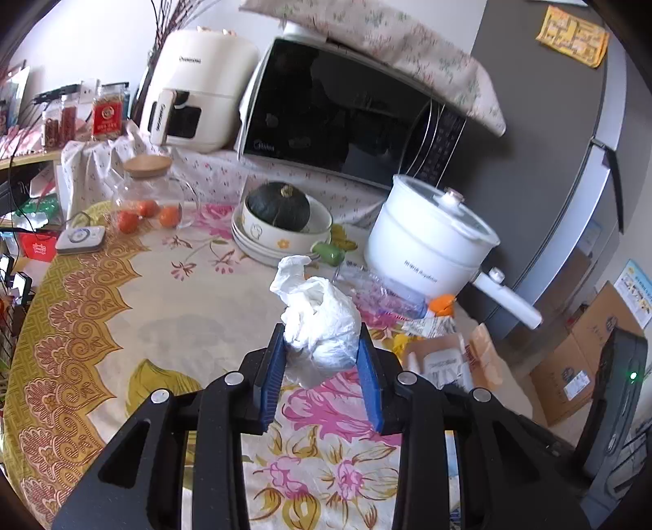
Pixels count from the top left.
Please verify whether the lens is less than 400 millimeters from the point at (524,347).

No.

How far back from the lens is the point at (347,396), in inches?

Approximately 10.4 inches.

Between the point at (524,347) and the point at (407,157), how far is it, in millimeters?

Approximately 781 millimeters.

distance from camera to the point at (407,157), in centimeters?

Approximately 49.9 centimeters.

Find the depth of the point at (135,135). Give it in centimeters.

Approximately 40.6 centimeters.

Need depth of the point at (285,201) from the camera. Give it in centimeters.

Approximately 37.0 centimeters.

